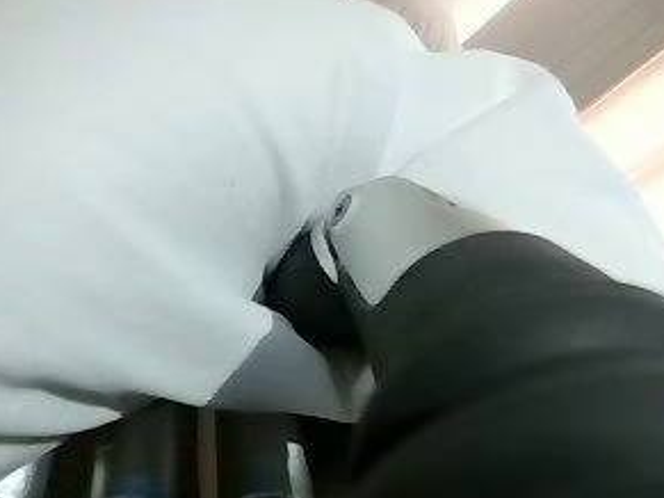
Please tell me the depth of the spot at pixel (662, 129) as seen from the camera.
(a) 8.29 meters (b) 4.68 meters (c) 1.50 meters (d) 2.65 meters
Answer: (d)
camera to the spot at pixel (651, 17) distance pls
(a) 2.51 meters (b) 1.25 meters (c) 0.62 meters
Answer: (a)
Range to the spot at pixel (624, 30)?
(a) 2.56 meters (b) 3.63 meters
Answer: (a)
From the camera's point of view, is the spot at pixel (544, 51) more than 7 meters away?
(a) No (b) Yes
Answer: (a)
